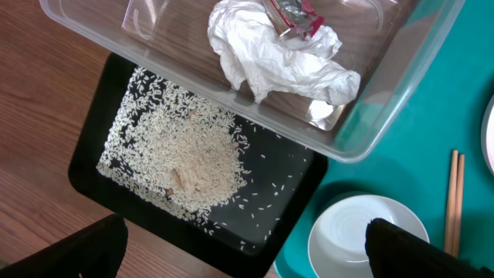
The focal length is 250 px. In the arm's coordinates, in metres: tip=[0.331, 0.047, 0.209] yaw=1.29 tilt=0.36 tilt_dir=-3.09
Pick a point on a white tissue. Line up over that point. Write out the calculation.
White tissue: at (289, 66)
Where the gripper would land: (269, 146)
Gap right in the image ≈ 0.019 m
Gap up in the image ≈ 0.087 m
Image right, in the arm's axes = (cos(yaw), sin(yaw)) = (cos(1.29), sin(1.29)) = (0.277, 0.961)
Image up, in the arm's axes = (-sin(yaw), cos(yaw)) = (-0.961, 0.277)
Move = gap right × image right + gap up × image up = 0.019 × (0.277, 0.961) + 0.087 × (-0.961, 0.277) = (-0.078, 0.042) m
Goal = tip + move = (0.331, 0.047) + (-0.078, 0.042) = (0.253, 0.089) m
Distance to move = √((-0.078)² + 0.042²) = 0.089 m
Lined up to begin with (within 0.02 m)? 0.089 ≥ 0.02, so no
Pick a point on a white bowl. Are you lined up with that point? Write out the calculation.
White bowl: at (338, 259)
Where the gripper would land: (269, 146)
Gap right in the image ≈ 0.089 m
Gap up in the image ≈ -0.139 m
Image right, in the arm's axes = (cos(yaw), sin(yaw)) = (cos(1.29), sin(1.29)) = (0.277, 0.961)
Image up, in the arm's axes = (-sin(yaw), cos(yaw)) = (-0.961, 0.277)
Move = gap right × image right + gap up × image up = 0.089 × (0.277, 0.961) + (-0.139) × (-0.961, 0.277) = (0.158, 0.047) m
Goal = tip + move = (0.331, 0.047) + (0.158, 0.047) = (0.489, 0.094) m
Distance to move = √(0.158² + 0.047²) = 0.165 m
Lined up (within 0.02 m)? 0.165 ≥ 0.02, so no
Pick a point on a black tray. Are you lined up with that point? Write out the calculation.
Black tray: at (248, 262)
Where the gripper would land: (269, 146)
Gap right in the image ≈ -0.024 m
Gap up in the image ≈ -0.153 m
Image right, in the arm's axes = (cos(yaw), sin(yaw)) = (cos(1.29), sin(1.29)) = (0.277, 0.961)
Image up, in the arm's axes = (-sin(yaw), cos(yaw)) = (-0.961, 0.277)
Move = gap right × image right + gap up × image up = -0.024 × (0.277, 0.961) + (-0.153) × (-0.961, 0.277) = (0.140, -0.065) m
Goal = tip + move = (0.331, 0.047) + (0.140, -0.065) = (0.471, -0.018) m
Distance to move = √(0.140² + (-0.065)²) = 0.154 m
Lined up (within 0.02 m)? 0.154 ≥ 0.02, so no
